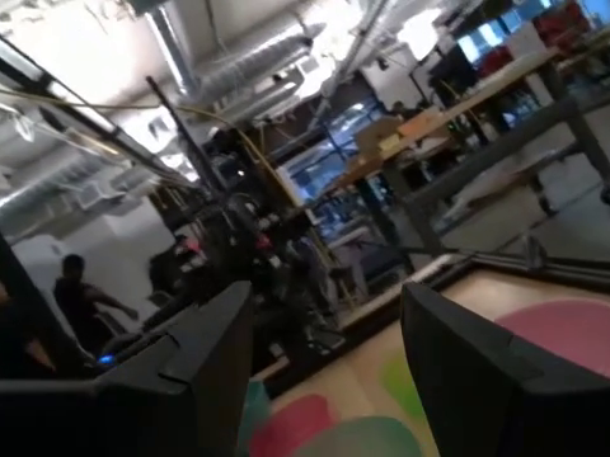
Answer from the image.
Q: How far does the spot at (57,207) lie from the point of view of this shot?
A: I'd say 4.35 m.
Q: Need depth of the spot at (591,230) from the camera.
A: Somewhere near 2.47 m.
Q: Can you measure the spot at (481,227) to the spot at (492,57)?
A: They're about 1.94 m apart.
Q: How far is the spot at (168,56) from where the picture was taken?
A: The depth is 3.43 m.
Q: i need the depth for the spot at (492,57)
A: About 4.16 m.
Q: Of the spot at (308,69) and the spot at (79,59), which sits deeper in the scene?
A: I'd go with the spot at (308,69).
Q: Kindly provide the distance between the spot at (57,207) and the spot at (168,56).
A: Around 2.18 m.
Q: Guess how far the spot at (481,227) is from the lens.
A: 3.33 m or so.
